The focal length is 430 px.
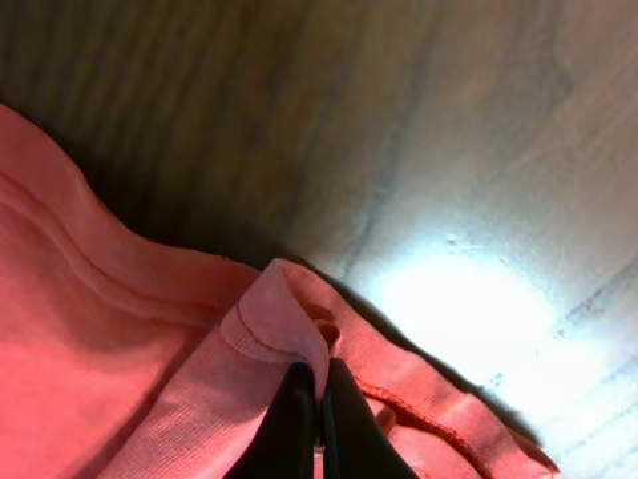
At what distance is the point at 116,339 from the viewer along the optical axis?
99mm

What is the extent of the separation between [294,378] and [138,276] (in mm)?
40

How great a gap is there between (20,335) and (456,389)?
0.11m

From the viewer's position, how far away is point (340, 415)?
6.8 centimetres

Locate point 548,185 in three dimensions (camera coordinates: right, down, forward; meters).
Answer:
(0.050, -0.012, 0.095)

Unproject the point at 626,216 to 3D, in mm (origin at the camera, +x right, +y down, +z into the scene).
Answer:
(70, -5, 98)

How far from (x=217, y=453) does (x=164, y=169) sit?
2.75 inches

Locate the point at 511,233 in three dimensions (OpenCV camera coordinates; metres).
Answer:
(0.044, -0.001, 0.098)

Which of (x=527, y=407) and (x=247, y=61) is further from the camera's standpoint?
(x=527, y=407)

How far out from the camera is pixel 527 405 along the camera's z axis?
0.12 metres

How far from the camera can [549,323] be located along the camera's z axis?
10.7cm

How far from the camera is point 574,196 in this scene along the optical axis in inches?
3.77

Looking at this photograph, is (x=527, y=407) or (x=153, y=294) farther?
(x=527, y=407)

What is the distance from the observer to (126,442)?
0.362 feet

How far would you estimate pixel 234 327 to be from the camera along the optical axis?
94 millimetres

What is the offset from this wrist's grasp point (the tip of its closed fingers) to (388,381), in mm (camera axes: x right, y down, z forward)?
(19, 1, 13)

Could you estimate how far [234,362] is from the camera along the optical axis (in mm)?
98

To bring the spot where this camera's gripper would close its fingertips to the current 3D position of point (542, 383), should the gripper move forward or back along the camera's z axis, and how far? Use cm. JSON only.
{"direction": "forward", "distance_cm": 1.9}

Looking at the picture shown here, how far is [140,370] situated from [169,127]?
58 millimetres

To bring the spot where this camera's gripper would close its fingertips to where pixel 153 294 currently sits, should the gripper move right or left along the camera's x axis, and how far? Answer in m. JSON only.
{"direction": "left", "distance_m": 0.036}

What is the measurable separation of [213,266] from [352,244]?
0.03m

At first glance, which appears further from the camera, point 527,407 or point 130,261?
point 527,407

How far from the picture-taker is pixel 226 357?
9.8cm

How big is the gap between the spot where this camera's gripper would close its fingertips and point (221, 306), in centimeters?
2.9
